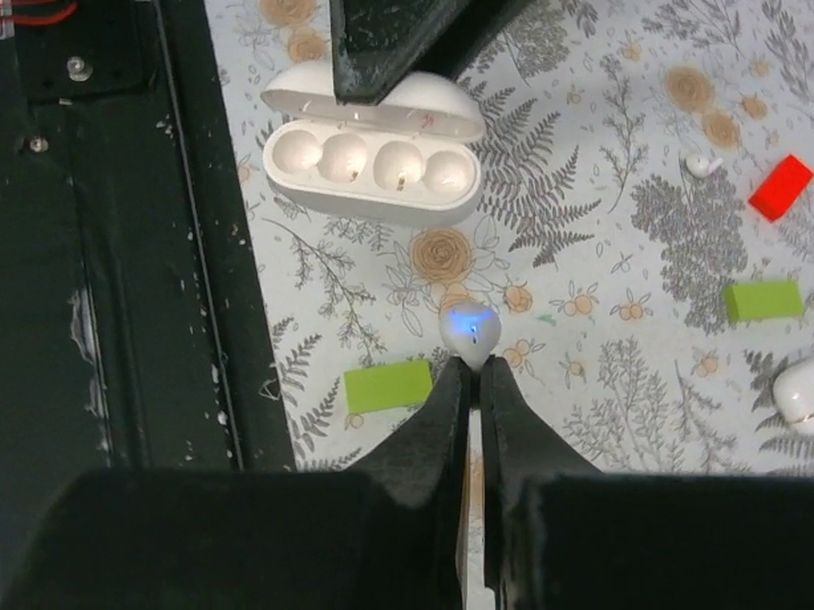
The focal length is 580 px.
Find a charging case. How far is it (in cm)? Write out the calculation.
Position in the image: (367, 161)
Opposite edges: (273, 132), (475, 156)
Size in the image = √((475 − 273)² + (156 − 132)²) = 203 px
Physical size ≈ 6.2 cm
Depth = focal length × physical size / size in the image = 580 × 6.2 / 203 = 17.7 cm
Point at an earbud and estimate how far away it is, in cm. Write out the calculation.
Position in the image: (468, 320)
Opposite edges: (447, 310), (493, 348)
Size in the image = √((493 − 447)² + (348 − 310)²) = 60 px
Physical size ≈ 1.6 cm
Depth = focal length × physical size / size in the image = 580 × 1.6 / 60 = 15.5 cm
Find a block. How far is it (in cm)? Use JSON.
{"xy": [757, 301], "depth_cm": 38.7}
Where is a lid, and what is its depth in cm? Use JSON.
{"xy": [429, 108], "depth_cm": 15.5}
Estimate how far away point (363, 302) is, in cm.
35.8
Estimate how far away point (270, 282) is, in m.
0.35
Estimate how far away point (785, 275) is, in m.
0.41
